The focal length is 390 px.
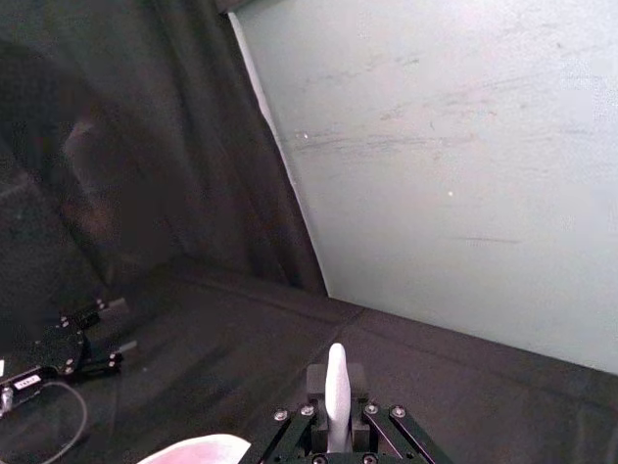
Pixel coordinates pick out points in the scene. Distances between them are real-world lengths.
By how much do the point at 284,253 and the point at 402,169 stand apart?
15.98 inches

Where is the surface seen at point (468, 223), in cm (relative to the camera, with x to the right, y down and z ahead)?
(29.4, -1.5, 70.8)

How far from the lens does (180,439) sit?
16.25 inches

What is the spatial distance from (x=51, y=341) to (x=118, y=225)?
47.7 cm

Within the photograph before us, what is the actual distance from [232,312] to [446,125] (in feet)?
1.548

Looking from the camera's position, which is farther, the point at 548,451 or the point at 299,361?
the point at 299,361

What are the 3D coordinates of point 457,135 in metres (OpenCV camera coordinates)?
(0.250, -0.162, 0.644)

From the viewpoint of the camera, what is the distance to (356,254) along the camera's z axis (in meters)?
0.953

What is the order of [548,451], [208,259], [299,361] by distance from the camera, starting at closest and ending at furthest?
1. [548,451]
2. [299,361]
3. [208,259]

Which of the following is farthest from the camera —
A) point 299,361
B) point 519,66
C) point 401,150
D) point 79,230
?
point 79,230

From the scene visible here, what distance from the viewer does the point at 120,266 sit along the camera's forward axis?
89.3 centimetres

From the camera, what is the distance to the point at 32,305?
79.7 centimetres

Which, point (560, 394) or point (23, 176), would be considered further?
point (23, 176)

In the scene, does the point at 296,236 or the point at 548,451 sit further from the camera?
the point at 296,236

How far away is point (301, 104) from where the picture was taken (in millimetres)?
843

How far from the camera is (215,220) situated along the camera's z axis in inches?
37.98

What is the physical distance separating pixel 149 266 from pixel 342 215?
48.2cm

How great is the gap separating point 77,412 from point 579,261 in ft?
2.524

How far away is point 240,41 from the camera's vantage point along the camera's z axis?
861 millimetres

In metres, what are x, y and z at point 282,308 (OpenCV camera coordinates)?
(-0.040, 0.116, 0.584)

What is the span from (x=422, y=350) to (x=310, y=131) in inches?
22.80

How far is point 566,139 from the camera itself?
0.542 metres

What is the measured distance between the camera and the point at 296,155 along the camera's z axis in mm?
935
